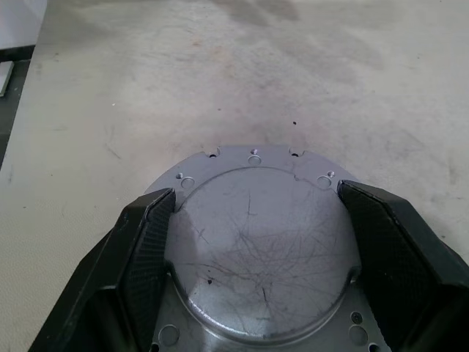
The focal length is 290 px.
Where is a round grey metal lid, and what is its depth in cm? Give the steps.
Position in the image: (262, 252)
Edges: (165, 250), (353, 238)
Apparent span = √((353 − 165)² + (250 − 238)²) = 188 px
Physical span ≈ 5.9 cm
Distance from the camera = focal length × physical span ÷ apparent span = 290 × 5.9 ÷ 188 = 9.1 cm
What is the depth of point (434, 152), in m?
0.15
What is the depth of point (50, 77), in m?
0.19
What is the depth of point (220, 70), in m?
0.19
